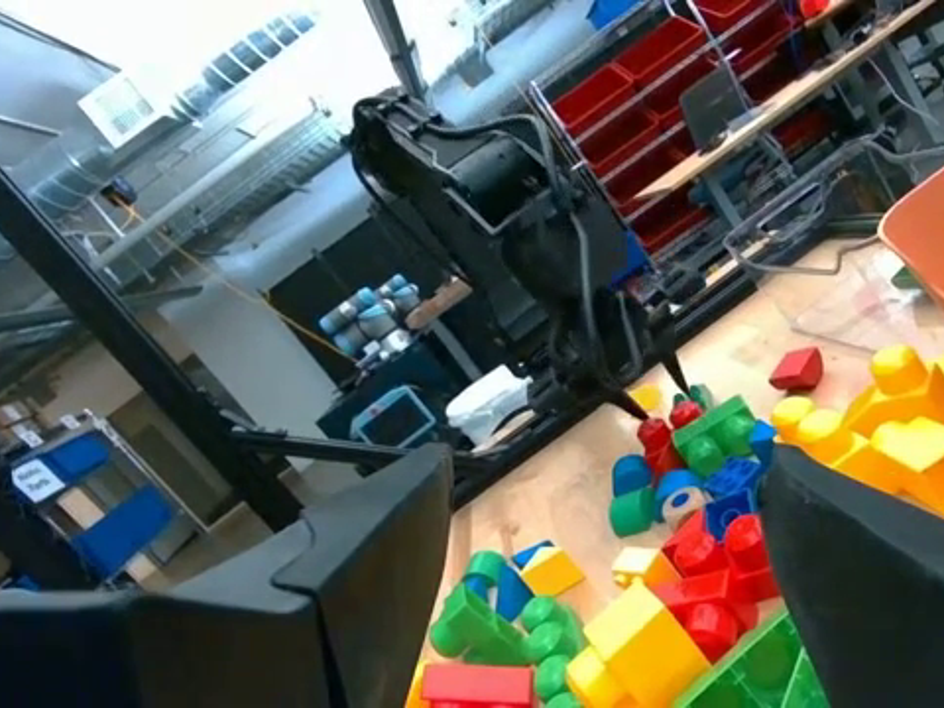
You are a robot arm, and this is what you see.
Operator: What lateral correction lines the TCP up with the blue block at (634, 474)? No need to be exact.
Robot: 0.05 m right.
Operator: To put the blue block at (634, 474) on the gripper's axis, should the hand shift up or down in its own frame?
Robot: Down.
